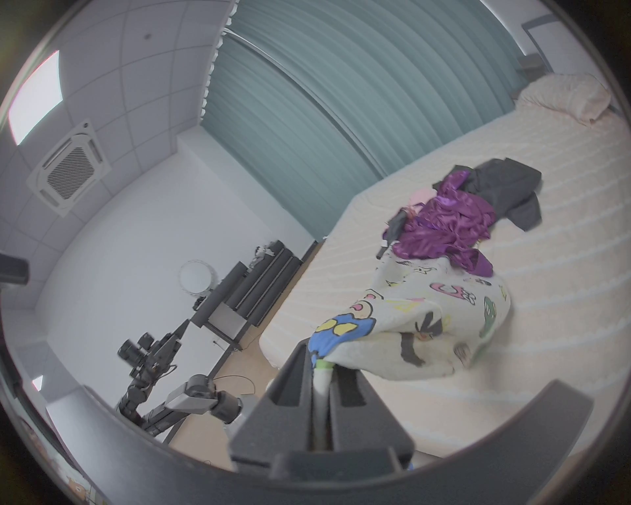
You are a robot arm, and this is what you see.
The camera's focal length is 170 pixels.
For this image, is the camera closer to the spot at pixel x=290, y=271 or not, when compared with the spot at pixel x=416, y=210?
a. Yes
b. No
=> b
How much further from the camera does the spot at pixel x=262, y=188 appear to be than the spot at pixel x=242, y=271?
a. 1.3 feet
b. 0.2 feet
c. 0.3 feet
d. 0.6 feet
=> a
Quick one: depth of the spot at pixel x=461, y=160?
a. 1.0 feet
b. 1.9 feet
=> b
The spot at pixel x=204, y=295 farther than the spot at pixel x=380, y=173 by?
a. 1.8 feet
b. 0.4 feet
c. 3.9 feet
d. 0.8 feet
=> a
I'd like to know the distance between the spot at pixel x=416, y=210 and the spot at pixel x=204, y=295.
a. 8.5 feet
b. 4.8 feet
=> a
